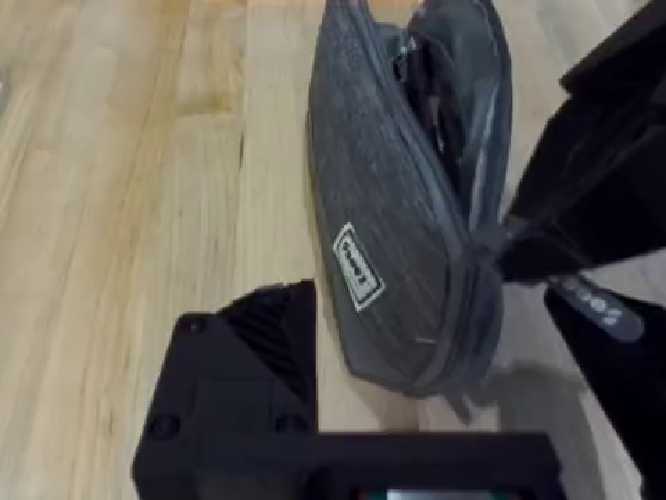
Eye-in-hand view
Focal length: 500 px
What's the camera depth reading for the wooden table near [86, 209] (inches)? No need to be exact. roughly 12 in
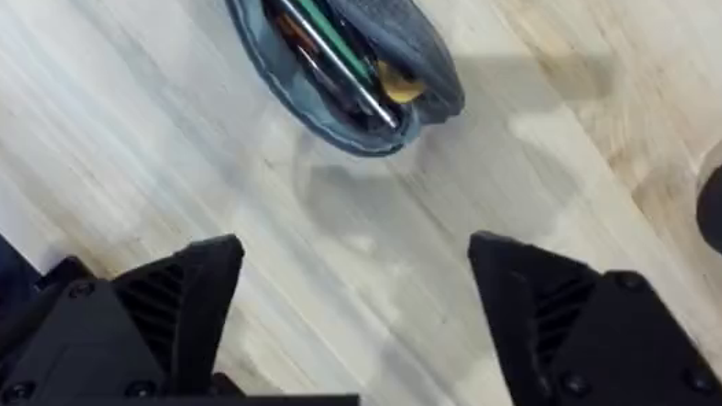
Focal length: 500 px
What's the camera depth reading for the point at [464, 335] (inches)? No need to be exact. roughly 17 in
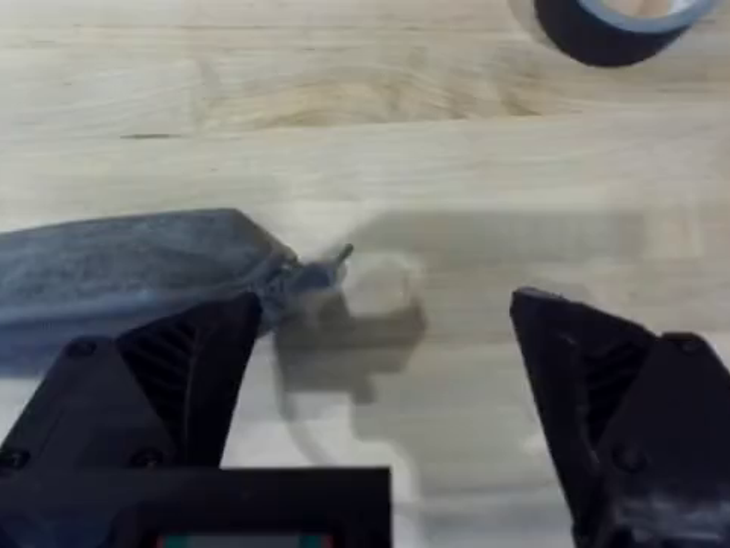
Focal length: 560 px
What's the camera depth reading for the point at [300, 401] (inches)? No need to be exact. roughly 13 in
